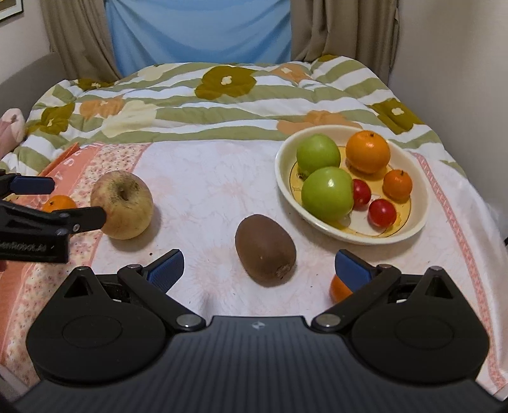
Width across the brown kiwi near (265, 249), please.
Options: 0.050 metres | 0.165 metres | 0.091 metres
0.050 metres
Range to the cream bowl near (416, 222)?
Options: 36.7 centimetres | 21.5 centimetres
21.5 centimetres
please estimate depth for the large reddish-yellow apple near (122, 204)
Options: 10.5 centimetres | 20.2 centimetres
20.2 centimetres
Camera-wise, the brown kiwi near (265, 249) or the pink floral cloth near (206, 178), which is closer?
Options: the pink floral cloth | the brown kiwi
the brown kiwi
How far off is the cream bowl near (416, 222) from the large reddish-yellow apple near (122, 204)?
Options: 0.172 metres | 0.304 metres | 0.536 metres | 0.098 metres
0.304 metres
